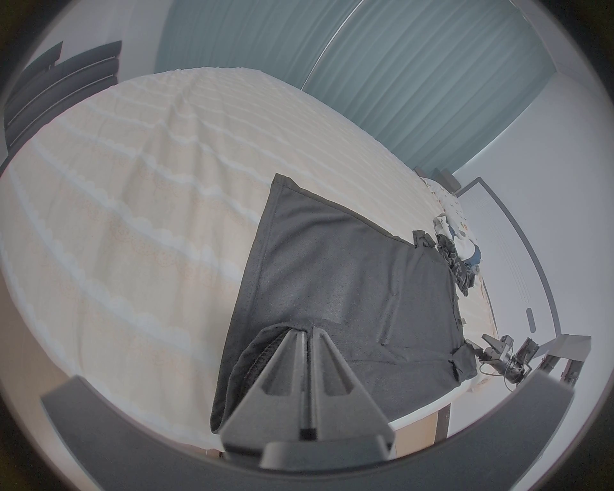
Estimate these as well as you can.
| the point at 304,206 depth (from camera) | 24.0 centimetres |
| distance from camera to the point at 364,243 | 27.5 centimetres |
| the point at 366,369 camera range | 15.2 centimetres |
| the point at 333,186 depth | 33.0 centimetres |
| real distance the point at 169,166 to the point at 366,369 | 34.2 centimetres |
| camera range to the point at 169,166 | 16.3 centimetres |
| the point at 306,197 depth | 25.2 centimetres |
